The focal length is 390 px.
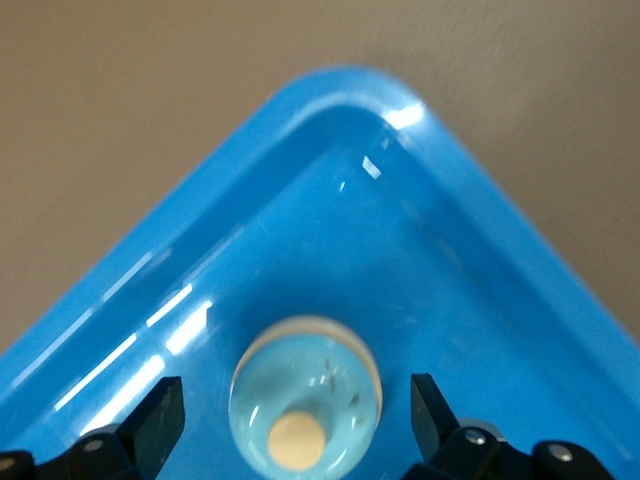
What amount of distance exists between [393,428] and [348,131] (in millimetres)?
132

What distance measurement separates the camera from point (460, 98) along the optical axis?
167 mm

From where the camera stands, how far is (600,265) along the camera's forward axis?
168mm

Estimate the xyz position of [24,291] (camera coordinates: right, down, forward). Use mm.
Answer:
(-140, 23, 180)

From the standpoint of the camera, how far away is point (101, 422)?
0.179m

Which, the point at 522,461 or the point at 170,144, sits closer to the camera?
the point at 522,461

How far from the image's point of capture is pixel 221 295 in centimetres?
17.4

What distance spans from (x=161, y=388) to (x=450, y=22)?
0.186 meters

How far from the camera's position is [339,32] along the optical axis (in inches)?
6.57

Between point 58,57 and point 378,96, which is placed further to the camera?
point 58,57

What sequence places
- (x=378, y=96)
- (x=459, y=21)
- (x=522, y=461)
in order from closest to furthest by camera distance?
(x=522, y=461) < (x=378, y=96) < (x=459, y=21)

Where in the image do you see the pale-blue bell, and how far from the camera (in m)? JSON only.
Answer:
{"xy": [305, 400], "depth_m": 0.139}

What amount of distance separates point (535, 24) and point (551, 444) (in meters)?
0.162

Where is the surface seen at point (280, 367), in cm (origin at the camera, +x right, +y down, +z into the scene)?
(-1.5, 4.7, 14.3)

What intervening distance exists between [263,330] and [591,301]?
0.428ft

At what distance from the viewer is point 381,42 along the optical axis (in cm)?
16.6

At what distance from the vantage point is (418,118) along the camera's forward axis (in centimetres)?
13.8

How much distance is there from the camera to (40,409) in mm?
174
